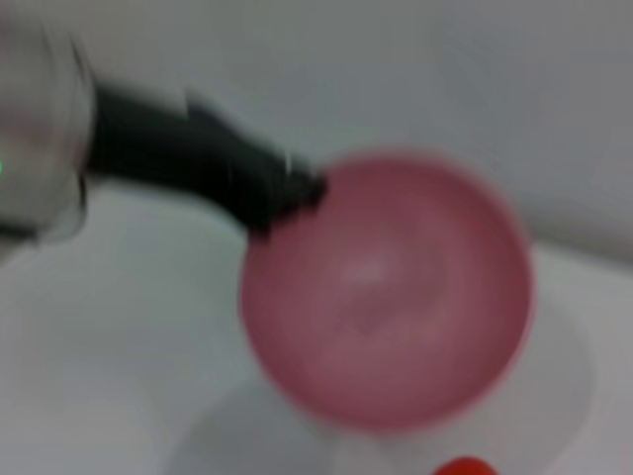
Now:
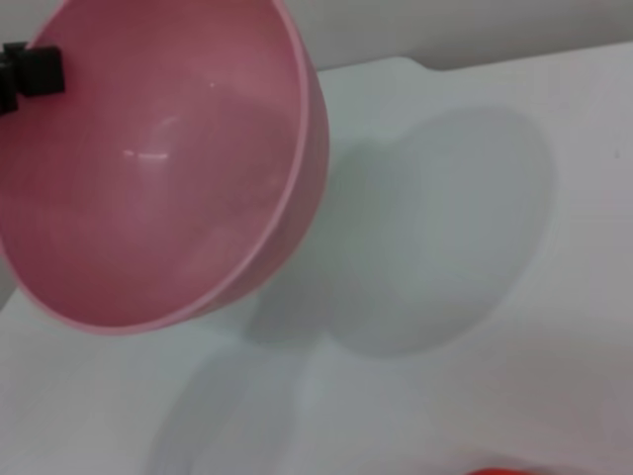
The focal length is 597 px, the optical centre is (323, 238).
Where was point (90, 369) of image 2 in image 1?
[90, 362]
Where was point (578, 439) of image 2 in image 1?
out of view
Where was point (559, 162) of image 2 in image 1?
[560, 338]
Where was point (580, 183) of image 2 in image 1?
[573, 360]
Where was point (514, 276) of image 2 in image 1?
[511, 413]
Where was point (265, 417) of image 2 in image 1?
[272, 459]
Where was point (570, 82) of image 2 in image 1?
[577, 280]
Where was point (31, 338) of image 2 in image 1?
[23, 312]
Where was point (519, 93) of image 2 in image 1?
[537, 272]
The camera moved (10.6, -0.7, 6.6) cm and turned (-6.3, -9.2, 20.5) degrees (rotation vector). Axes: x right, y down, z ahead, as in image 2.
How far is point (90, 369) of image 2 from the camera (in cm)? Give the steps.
Match in image 1: (90, 362)
Lens distortion: small
Corrected for the turn = (90, 362) rotated by (6.3, 9.2, -20.5) degrees = (239, 345)
Parallax in x = 239 - 90 = 149 px
Pixels from centre = 239 - 323 = -84 px
Depth = (focal length * move right - pixels from centre * move ahead) / parallax = (597 * 10.6 - (-84) * 6.6) / 149 = (6328.2 - (-554.4)) / 149 = 6882.6 / 149 = 46.2 cm
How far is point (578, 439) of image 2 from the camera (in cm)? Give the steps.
Match in image 1: out of view, so can't triangulate
Depth ~ 23.4 cm
